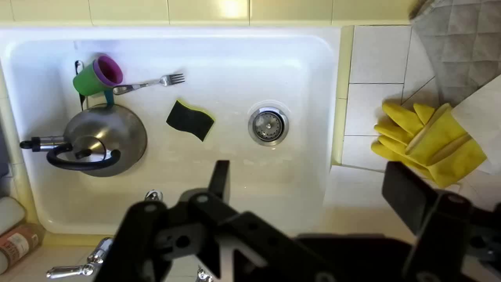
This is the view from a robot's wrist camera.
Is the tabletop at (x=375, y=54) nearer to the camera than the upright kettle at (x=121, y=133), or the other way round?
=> The tabletop.
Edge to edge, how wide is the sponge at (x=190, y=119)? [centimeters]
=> 6.8 cm.
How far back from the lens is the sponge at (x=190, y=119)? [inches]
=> 31.0 in.
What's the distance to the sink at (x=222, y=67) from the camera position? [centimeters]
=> 74.9 cm.
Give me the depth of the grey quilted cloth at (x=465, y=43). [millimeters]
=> 494 mm.
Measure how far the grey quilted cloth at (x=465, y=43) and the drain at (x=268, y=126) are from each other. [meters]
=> 0.457 m.
